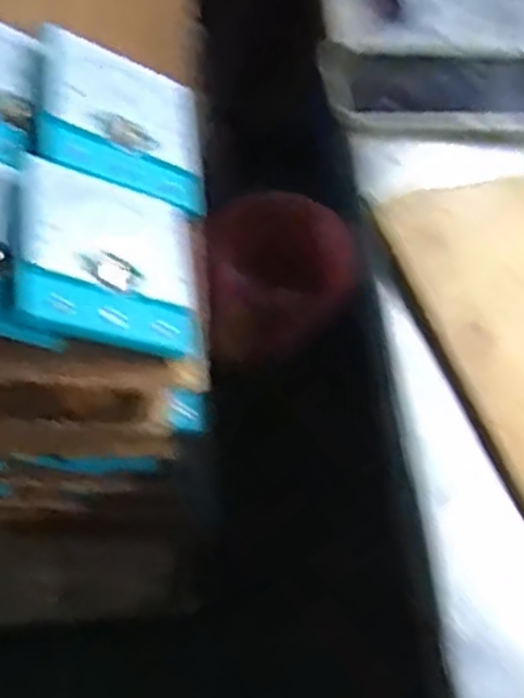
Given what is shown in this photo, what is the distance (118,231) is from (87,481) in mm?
184

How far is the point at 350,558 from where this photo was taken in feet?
3.52

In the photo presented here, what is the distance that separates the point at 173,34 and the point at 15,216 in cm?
27.4

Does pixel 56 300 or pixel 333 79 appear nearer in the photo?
pixel 56 300

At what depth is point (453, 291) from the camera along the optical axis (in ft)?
1.41

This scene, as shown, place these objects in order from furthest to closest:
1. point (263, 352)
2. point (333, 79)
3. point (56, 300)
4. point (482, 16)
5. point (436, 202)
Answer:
point (263, 352)
point (482, 16)
point (333, 79)
point (436, 202)
point (56, 300)

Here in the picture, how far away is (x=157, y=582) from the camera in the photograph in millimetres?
982

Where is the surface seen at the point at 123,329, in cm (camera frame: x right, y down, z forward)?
(-7.6, -1.0, 42.2)

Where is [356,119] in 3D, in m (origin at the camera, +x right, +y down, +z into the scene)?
(0.060, -0.144, 0.509)

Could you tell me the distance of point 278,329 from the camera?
1.12 m

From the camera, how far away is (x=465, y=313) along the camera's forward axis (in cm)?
42.2

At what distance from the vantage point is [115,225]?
457mm

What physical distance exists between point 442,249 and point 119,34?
0.34 meters

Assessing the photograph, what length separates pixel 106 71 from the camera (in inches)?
20.45

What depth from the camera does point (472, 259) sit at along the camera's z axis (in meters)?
0.44

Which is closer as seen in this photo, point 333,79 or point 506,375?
point 506,375

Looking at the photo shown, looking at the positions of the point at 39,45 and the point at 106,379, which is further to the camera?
the point at 39,45

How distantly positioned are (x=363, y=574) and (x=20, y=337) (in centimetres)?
78.1

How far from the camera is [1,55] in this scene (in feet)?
1.62

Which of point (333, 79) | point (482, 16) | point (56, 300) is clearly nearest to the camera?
point (56, 300)

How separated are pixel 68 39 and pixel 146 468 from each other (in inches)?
11.11

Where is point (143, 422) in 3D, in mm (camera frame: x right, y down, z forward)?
(-73, 46, 469)

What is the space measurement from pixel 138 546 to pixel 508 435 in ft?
2.22
